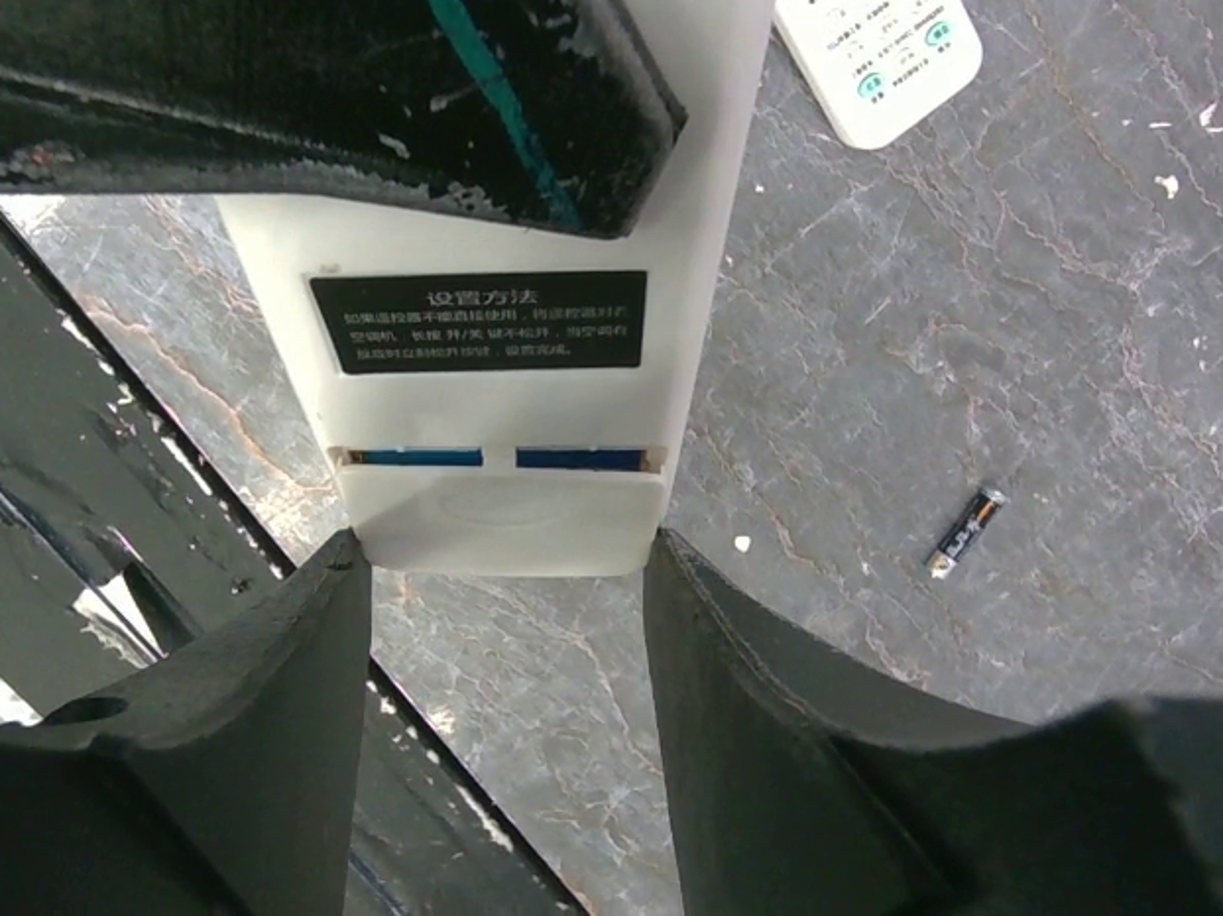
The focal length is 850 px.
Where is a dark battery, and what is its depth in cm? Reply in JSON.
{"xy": [990, 502], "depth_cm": 33.6}
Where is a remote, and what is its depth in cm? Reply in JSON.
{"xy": [879, 32], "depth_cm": 26.1}
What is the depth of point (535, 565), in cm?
14.5
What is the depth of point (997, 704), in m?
0.380
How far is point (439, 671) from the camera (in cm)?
34.7
